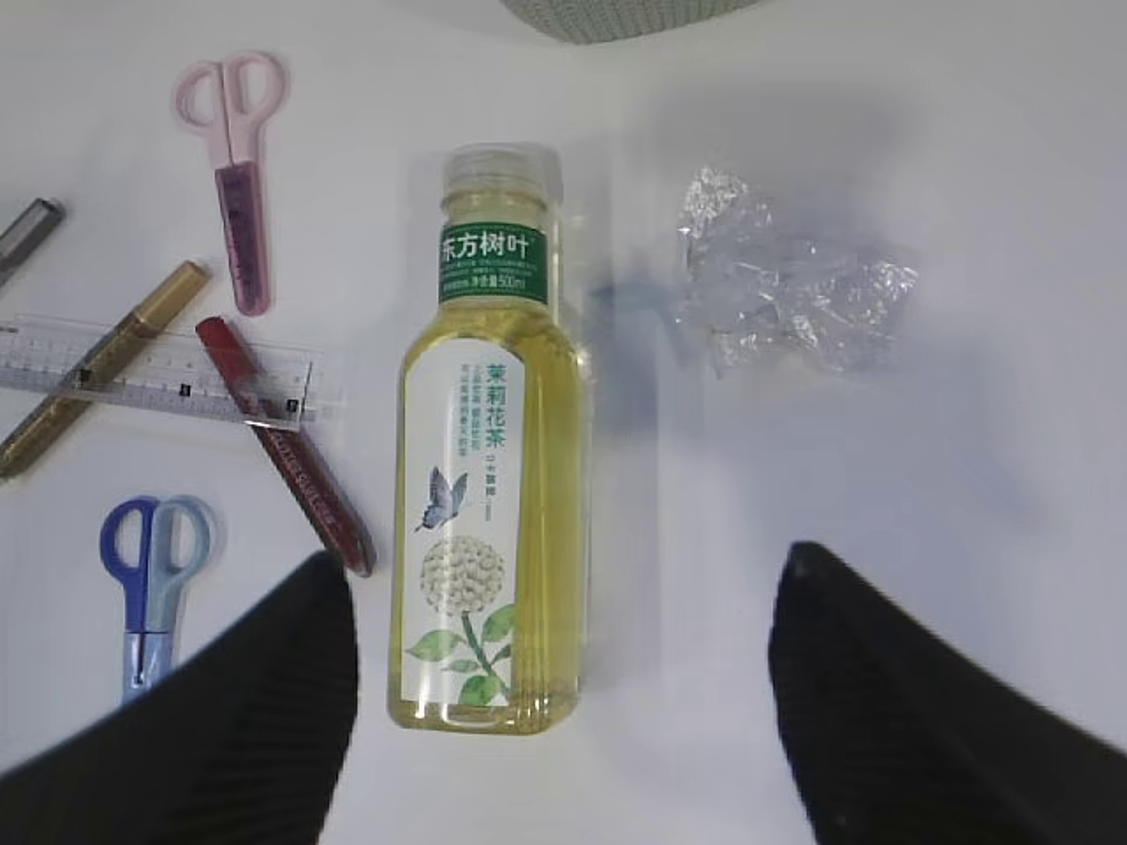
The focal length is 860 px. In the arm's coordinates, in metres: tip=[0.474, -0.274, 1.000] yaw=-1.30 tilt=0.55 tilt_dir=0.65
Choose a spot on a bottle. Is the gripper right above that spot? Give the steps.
Bottle: pixel (490, 514)
Where the gripper would land: (674, 499)
Error right in the picture ≈ -0.056 m
Error up in the picture ≈ -0.002 m
Picture right, in the arm's axes = (cos(yaw), sin(yaw)) = (cos(-1.30), sin(-1.30)) = (0.267, -0.964)
Picture up, in the arm's axes = (-sin(yaw), cos(yaw)) = (0.964, 0.267)
Move = error right × picture right + error up × picture up = -0.056 × (0.267, -0.964) + (-0.002) × (0.964, 0.267) = (-0.017, 0.053) m
Goal = tip + move = (0.474, -0.274) + (-0.017, 0.053) = (0.457, -0.221) m
Length of the move = √((-0.017)² + 0.053²) = 0.056 m
Lined up (within 0.02 m)? 0.056 ≥ 0.02, so no
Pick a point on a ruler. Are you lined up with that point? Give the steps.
Ruler: pixel (173, 377)
Where the gripper would land: (674, 499)
Error right in the picture ≈ -0.217 m
Error up in the picture ≈ 0.053 m
Picture right, in the arm's axes = (cos(yaw), sin(yaw)) = (cos(-1.30), sin(-1.30)) = (0.267, -0.964)
Picture up, in the arm's axes = (-sin(yaw), cos(yaw)) = (0.964, 0.267)
Move = error right × picture right + error up × picture up = -0.217 × (0.267, -0.964) + 0.053 × (0.964, 0.267) = (-0.007, 0.223) m
Goal = tip + move = (0.474, -0.274) + (-0.007, 0.223) = (0.467, -0.051) m
Length of the move = √((-0.007)² + 0.223²) = 0.223 m
Lined up (within 0.02 m)? 0.223 ≥ 0.02, so no
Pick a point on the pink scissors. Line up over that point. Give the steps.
Pink scissors: pixel (233, 131)
Where the gripper would land: (674, 499)
Error right in the picture ≈ -0.199 m
Error up in the picture ≈ 0.166 m
Picture right, in the arm's axes = (cos(yaw), sin(yaw)) = (cos(-1.30), sin(-1.30)) = (0.267, -0.964)
Picture up, in the arm's axes = (-sin(yaw), cos(yaw)) = (0.964, 0.267)
Move = error right × picture right + error up × picture up = -0.199 × (0.267, -0.964) + 0.166 × (0.964, 0.267) = (0.107, 0.236) m
Goal = tip + move = (0.474, -0.274) + (0.107, 0.236) = (0.581, -0.038) m
Length of the move = √(0.107² + 0.236²) = 0.259 m
Lined up to begin with (within 0.02 m)? 0.259 ≥ 0.02, so no
